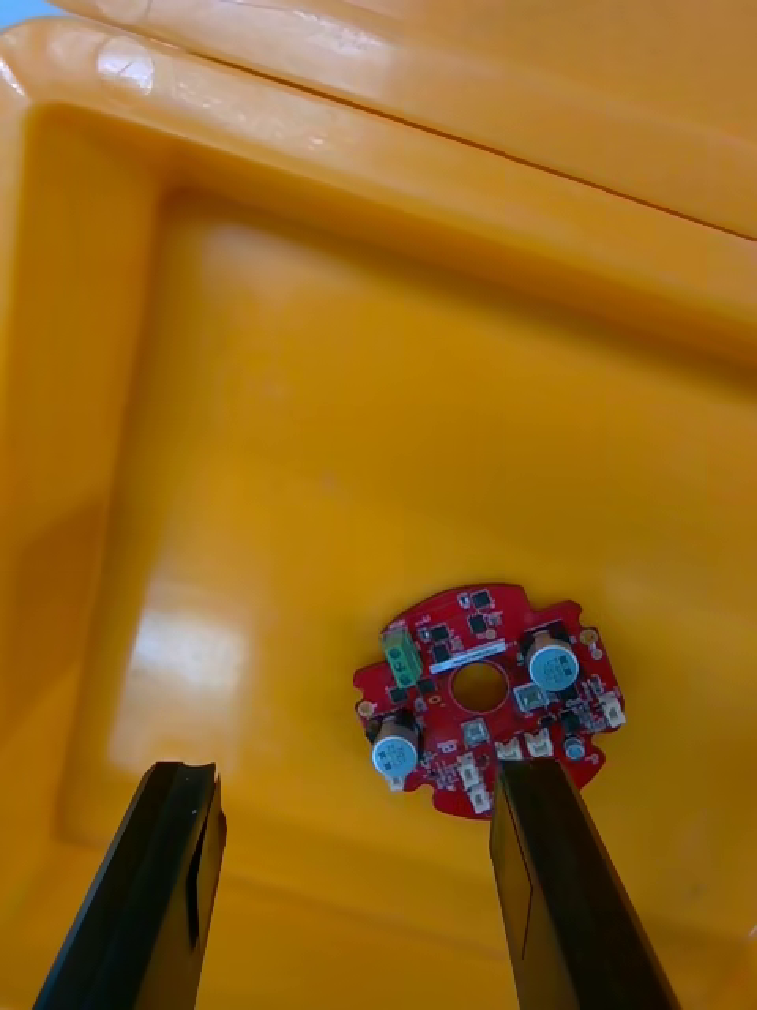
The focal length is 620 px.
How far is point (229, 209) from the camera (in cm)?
18.3
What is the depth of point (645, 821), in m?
0.245
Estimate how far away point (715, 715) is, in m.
0.228
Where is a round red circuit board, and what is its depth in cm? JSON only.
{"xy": [458, 728], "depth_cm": 22.4}
